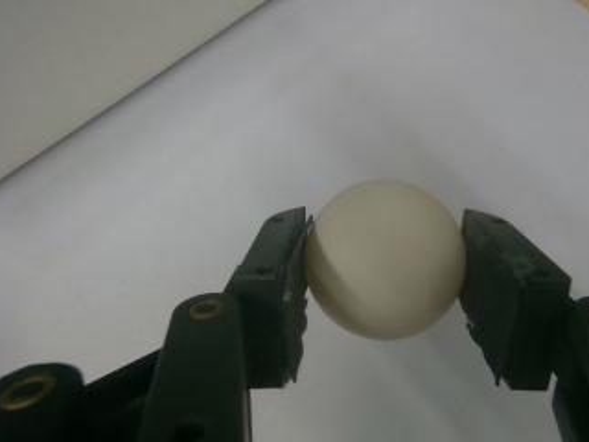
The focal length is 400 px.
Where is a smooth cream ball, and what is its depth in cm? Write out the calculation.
Location: (385, 255)
Edge pixels: (306, 259), (464, 259)
Apparent span = 464 - 306 = 158 px
True span ≈ 3.7 cm
Distance = focal length * true span / apparent span = 400 * 3.7 / 158 = 9.4 cm
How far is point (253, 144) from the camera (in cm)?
22.7
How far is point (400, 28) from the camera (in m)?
0.251
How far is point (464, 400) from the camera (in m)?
0.179
